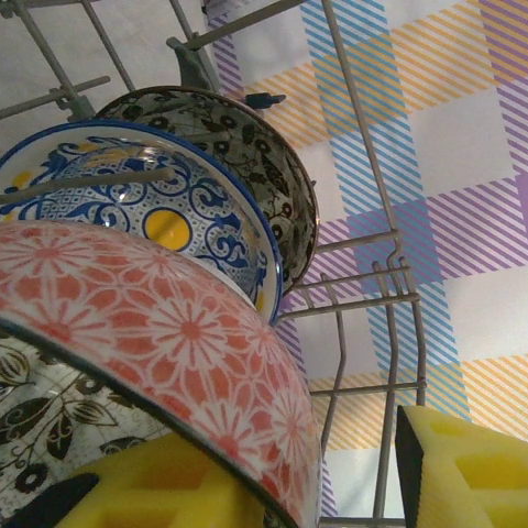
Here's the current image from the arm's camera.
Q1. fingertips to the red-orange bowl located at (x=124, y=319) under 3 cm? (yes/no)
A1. No.

